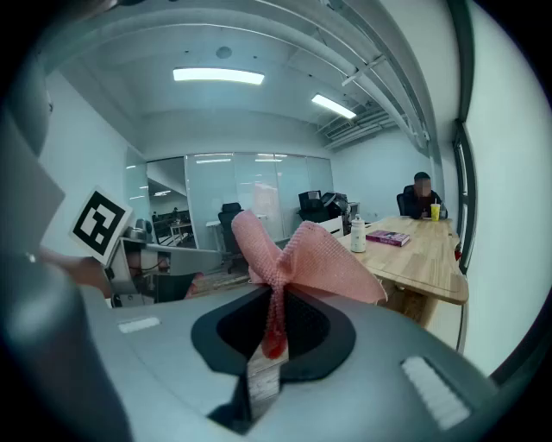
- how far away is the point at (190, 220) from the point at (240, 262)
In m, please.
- I get 1.55 m.
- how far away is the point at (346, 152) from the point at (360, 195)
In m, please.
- I get 1.51 m.
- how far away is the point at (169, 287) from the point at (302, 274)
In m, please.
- I get 0.17 m.
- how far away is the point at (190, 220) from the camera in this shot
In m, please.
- It's about 2.65 m away.
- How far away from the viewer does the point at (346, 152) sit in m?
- The camera is 3.71 m from the point at (346, 152).
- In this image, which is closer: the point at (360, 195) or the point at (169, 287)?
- That's the point at (169, 287).
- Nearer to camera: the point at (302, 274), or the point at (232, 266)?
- It's the point at (302, 274).
